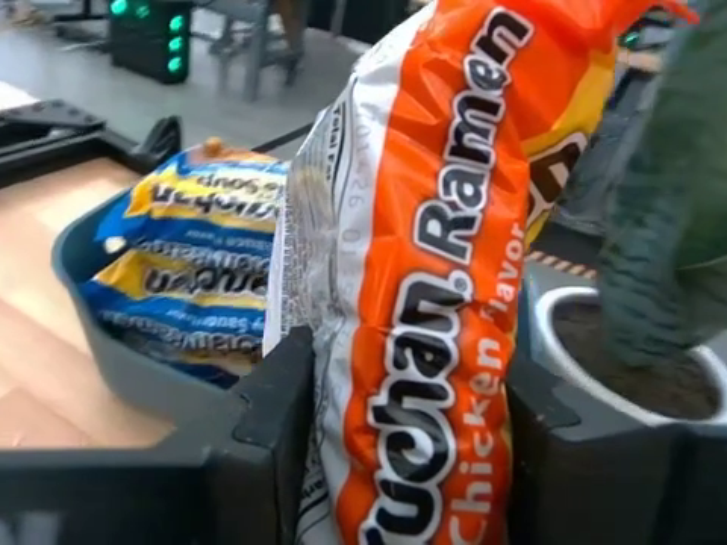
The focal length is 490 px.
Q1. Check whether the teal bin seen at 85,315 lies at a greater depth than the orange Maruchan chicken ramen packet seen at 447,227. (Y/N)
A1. Y

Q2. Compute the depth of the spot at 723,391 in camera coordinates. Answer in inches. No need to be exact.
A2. It's 9 in away.

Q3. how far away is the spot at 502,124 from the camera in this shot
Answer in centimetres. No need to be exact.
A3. Its depth is about 8 cm.

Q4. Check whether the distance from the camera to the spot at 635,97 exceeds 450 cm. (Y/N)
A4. N

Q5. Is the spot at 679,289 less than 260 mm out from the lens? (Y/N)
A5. Y

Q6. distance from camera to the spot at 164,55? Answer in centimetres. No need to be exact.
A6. It's 279 cm away.

